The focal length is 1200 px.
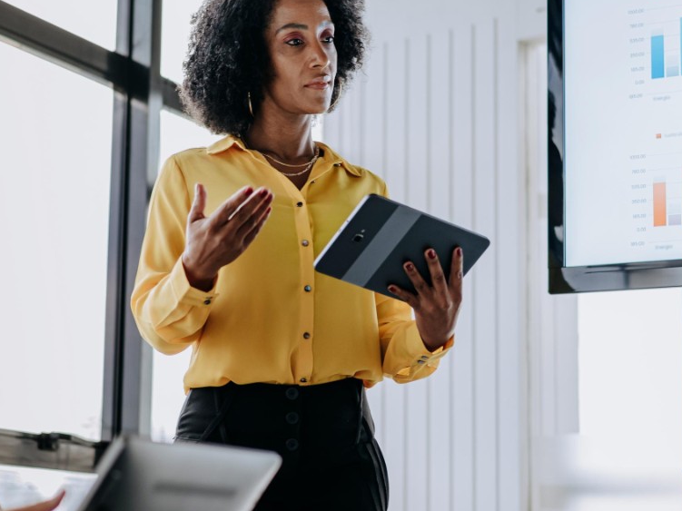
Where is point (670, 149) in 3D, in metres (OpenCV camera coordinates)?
(0.76, -0.25, 2.83)

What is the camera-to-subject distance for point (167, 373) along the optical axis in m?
3.80

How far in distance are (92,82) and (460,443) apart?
5.12 feet

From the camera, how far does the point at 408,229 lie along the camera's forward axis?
207 centimetres

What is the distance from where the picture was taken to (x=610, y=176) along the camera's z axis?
2.89 m

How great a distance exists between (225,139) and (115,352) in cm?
148

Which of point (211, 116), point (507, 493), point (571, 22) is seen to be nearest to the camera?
point (211, 116)

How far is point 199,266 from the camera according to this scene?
2005 millimetres

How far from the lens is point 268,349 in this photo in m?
2.11

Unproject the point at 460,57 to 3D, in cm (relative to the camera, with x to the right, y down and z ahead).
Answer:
(38, -62, 383)

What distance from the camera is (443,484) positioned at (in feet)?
12.0

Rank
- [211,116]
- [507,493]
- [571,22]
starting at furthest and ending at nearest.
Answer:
[507,493], [571,22], [211,116]

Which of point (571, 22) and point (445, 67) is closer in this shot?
point (571, 22)

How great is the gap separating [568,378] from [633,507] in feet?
1.35

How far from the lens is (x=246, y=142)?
2.41 metres

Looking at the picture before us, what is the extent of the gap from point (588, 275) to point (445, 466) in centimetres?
103

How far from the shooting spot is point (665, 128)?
285 cm

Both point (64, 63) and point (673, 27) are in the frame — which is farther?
point (64, 63)

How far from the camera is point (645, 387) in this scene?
3518 mm

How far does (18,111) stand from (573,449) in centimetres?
187

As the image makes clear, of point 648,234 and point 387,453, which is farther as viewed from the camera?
point 387,453

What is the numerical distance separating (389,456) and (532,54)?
133 centimetres

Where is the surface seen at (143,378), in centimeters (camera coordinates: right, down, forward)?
(-60, 38, 364)
